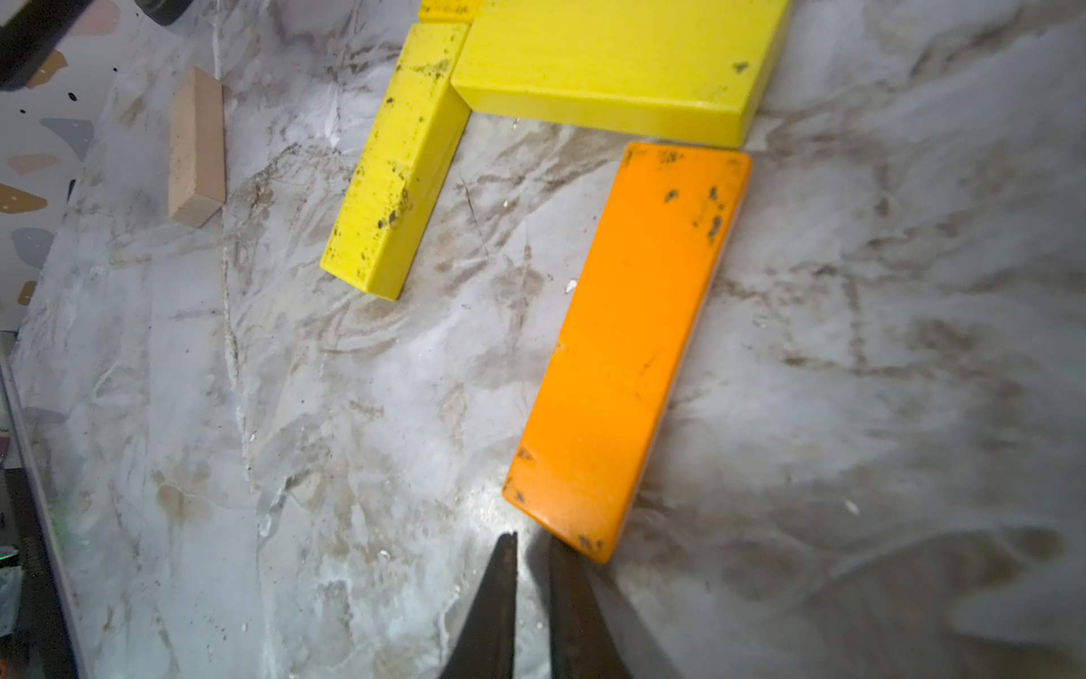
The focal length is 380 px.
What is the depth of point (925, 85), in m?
0.079
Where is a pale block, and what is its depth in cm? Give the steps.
Location: (197, 147)
Edges: (197, 67), (197, 227)
Span in pixels = 227 - 67 = 160 px
Real span: about 9.4 cm
Distance = focal length * real span / span in pixels = 380 * 9.4 / 160 = 22.3 cm
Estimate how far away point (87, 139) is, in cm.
39.2
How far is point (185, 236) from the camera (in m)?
0.229
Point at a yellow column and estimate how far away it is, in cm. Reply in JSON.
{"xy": [395, 171], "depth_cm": 12.8}
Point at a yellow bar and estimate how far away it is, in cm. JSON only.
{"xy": [616, 64], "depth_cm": 9.6}
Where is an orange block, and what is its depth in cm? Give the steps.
Location: (629, 352)
Edges: (553, 533), (694, 147)
Span in pixels = sqrt((694 - 553)^2 + (533 - 147)^2) = 411 px
Real span: about 8.6 cm
Distance = focal length * real span / span in pixels = 380 * 8.6 / 411 = 8.0 cm
